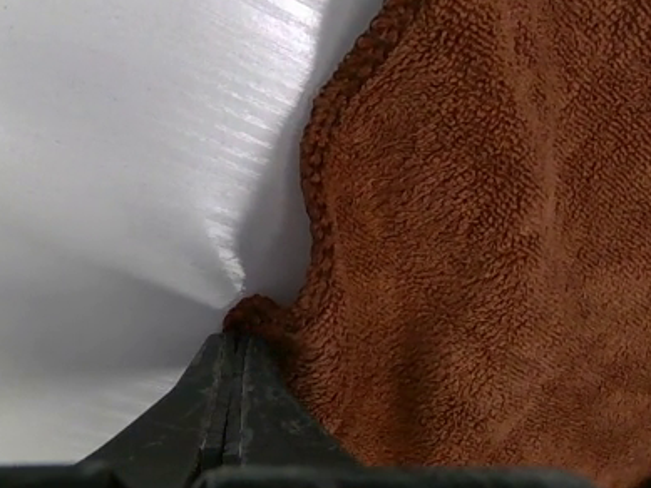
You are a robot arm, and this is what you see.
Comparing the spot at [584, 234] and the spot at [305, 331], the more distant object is the spot at [584, 234].
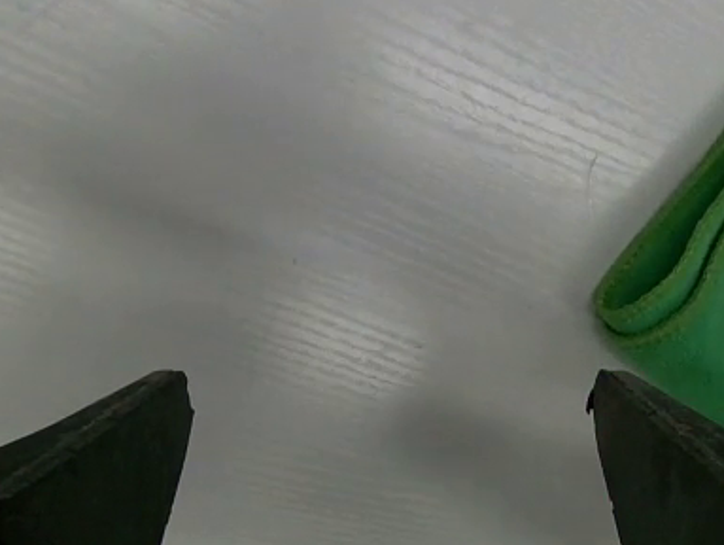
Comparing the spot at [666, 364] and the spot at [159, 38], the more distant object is the spot at [666, 364].
